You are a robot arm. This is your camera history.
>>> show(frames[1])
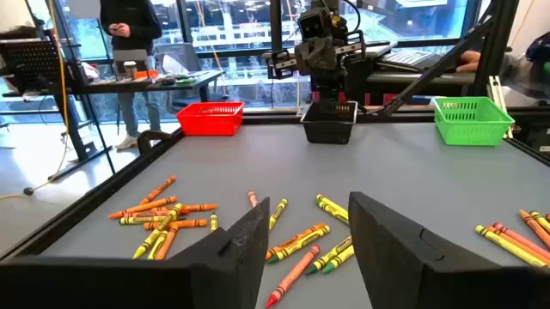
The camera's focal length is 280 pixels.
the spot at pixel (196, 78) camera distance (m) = 2.16
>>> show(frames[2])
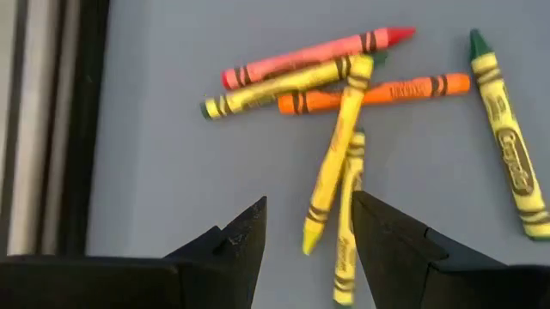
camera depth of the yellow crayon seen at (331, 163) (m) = 0.12
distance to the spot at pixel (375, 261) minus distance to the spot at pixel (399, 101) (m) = -0.05
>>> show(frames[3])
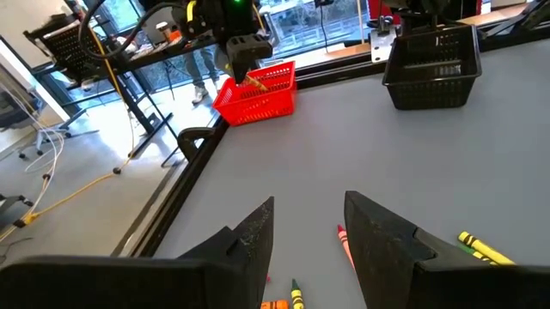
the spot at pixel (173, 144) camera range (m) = 2.49
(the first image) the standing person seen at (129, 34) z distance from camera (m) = 2.45
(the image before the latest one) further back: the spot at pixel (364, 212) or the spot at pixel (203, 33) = spot at pixel (203, 33)
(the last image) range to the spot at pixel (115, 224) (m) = 1.84
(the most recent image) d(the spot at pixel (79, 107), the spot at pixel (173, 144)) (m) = 2.23
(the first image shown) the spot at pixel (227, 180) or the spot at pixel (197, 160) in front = spot at pixel (227, 180)
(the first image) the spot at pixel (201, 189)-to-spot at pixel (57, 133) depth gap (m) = 2.86
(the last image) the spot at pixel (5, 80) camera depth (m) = 3.21
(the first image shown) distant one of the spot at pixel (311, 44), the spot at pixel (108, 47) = spot at pixel (108, 47)
